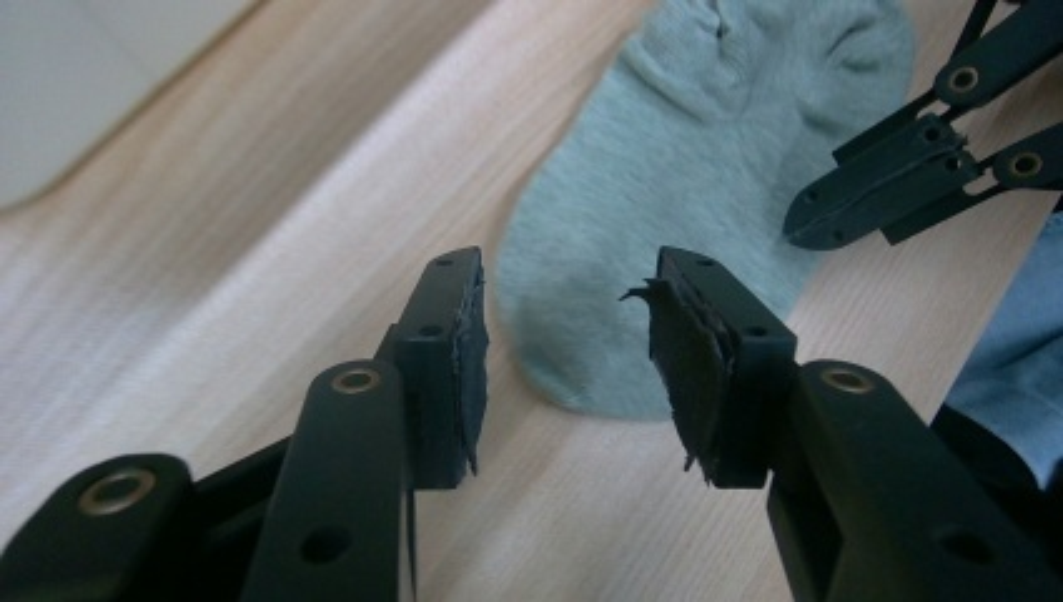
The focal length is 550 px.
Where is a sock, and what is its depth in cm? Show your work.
Location: (748, 81)
Edges: (585, 106), (813, 262)
Size in pixels = √((813 - 585)² + (262 - 106)²) = 276 px
Physical size ≈ 7.8 cm
Distance = focal length × physical size / size in pixels = 550 × 7.8 / 276 = 15.5 cm
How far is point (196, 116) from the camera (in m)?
0.135
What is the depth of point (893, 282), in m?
0.163
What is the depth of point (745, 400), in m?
0.077
